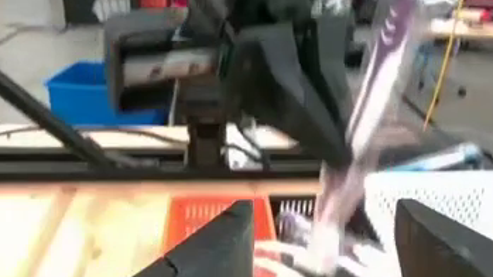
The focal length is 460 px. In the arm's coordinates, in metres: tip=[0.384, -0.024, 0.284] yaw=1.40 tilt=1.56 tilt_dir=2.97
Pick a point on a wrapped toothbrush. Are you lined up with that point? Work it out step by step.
Wrapped toothbrush: pixel (369, 95)
Spot straight below the gripper: below the image
Error right in the image ~ 0.028 m
Error up in the image ~ 0.096 m
Image right, in the arm's axes = (cos(yaw), sin(yaw)) = (cos(1.40), sin(1.40)) = (0.170, 0.985)
Image up, in the arm's axes = (-sin(yaw), cos(yaw)) = (-0.985, 0.170)
Move = error right * image right + error up * image up = 0.028 * (0.170, 0.985) + 0.096 * (-0.985, 0.170) = (-0.090, 0.044) m
Target = tip + move = (0.384, -0.024) + (-0.090, 0.044) = (0.294, 0.020) m
Distance to move = sqrt((-0.090)**2 + 0.044**2) = 0.100 m
Lined up (within 0.02 m)? 0.100 >= 0.02, so no
